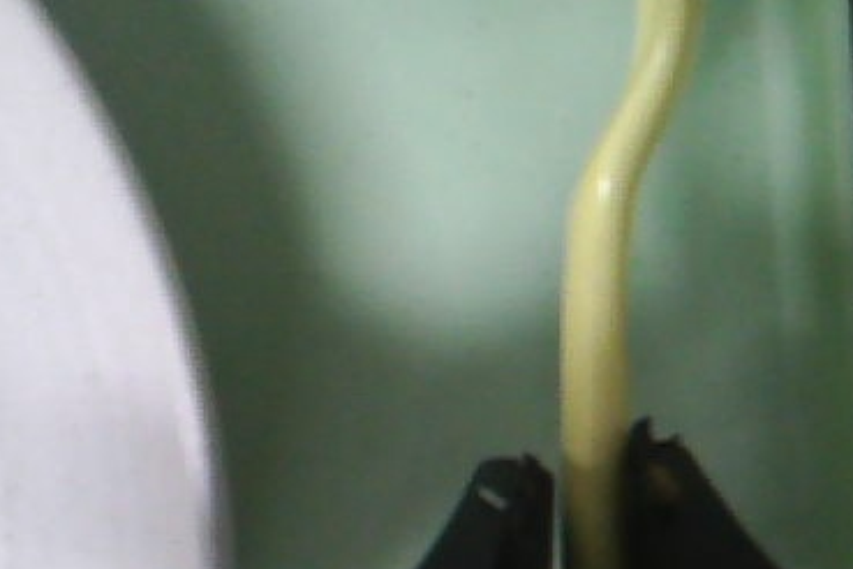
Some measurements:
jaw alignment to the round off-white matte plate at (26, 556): 7.1 cm to the left and 1.9 cm down
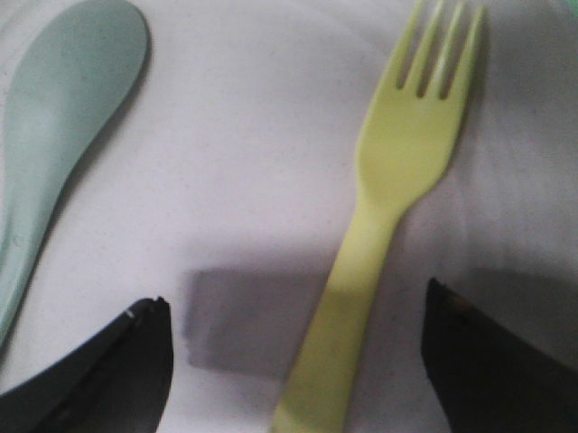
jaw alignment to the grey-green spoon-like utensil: 6.4 cm to the left and 6.3 cm up
